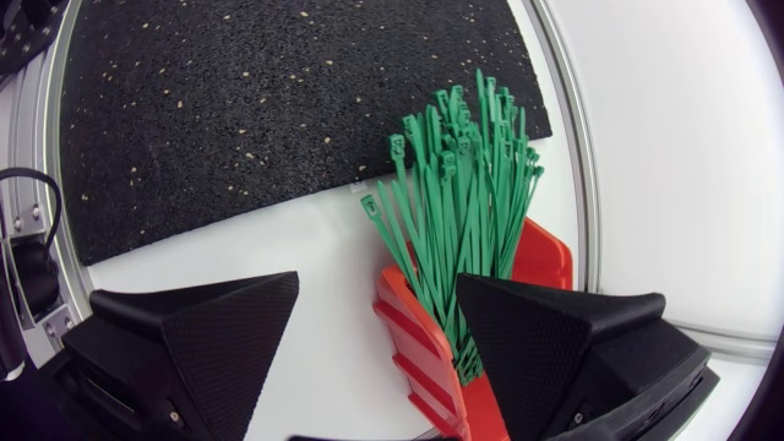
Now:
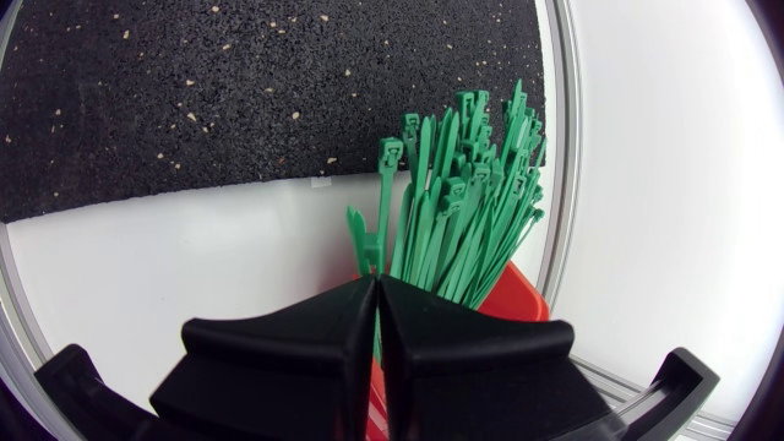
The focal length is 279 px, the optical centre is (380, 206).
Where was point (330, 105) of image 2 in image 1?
[351, 127]
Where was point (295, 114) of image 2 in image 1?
[327, 139]
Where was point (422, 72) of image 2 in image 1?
[417, 84]
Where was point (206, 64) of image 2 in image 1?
[251, 115]
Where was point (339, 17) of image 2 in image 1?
[341, 59]
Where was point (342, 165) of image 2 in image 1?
[371, 170]
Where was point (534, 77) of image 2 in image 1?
[520, 59]
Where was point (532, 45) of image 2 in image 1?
[510, 32]
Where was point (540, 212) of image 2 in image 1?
[541, 169]
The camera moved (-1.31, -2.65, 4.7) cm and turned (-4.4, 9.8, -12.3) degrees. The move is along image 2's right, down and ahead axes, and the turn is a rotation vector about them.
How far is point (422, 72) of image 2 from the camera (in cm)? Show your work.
In image 1: (417, 84)
Lens distortion: too large to triangulate
Depth by eye ≈ 20.2 cm
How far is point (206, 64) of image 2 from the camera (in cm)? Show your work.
In image 1: (251, 115)
Lens distortion: too large to triangulate
Depth by eye ≈ 12.2 cm
